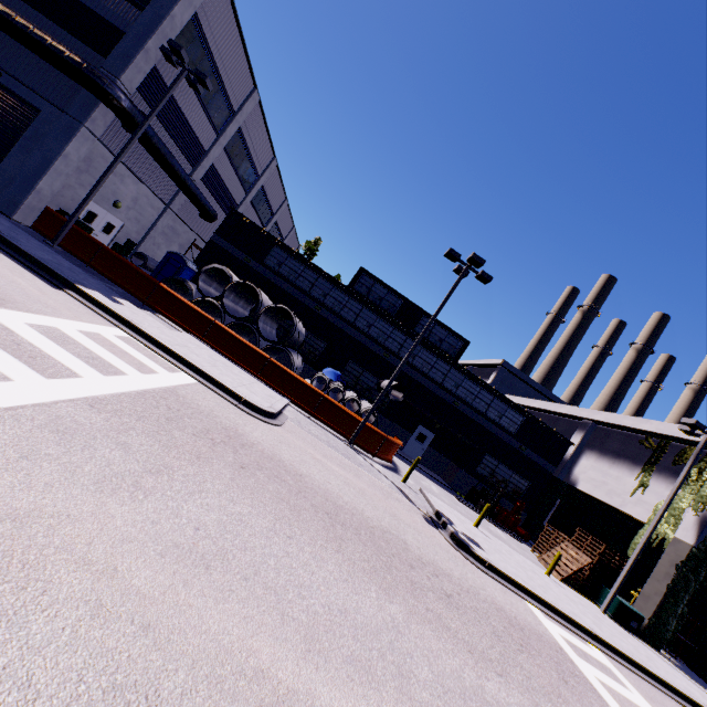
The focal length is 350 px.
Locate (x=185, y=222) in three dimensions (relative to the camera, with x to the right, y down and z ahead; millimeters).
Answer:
(-12242, -9512, 25688)

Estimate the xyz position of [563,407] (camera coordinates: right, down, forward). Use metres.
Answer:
(17.69, 4.50, 29.72)

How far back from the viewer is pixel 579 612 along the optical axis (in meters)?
13.1

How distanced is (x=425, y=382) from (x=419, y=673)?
70.4ft

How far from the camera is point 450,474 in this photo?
26.4 meters

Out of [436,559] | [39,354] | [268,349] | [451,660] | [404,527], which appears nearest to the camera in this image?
[451,660]

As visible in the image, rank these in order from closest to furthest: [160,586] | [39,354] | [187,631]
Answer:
[187,631]
[160,586]
[39,354]

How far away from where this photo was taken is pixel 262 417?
37.0 ft

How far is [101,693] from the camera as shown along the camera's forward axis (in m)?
2.38

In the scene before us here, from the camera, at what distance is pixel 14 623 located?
8.00ft

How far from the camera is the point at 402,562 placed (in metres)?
7.72

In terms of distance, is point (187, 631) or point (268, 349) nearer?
point (187, 631)

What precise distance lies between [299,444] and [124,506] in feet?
24.4

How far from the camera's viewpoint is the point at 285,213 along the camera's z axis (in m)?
42.6

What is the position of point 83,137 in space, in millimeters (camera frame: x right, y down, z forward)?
(-11909, -9522, 15586)

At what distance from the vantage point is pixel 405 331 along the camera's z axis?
84.0 ft

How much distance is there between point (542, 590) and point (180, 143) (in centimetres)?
2840

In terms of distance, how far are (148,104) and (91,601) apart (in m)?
22.2

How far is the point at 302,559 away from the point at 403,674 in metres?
1.92

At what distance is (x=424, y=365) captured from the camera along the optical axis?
25.8 m

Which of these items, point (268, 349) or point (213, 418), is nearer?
point (213, 418)

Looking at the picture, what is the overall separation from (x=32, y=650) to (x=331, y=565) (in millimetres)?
4126

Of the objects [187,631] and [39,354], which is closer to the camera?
[187,631]
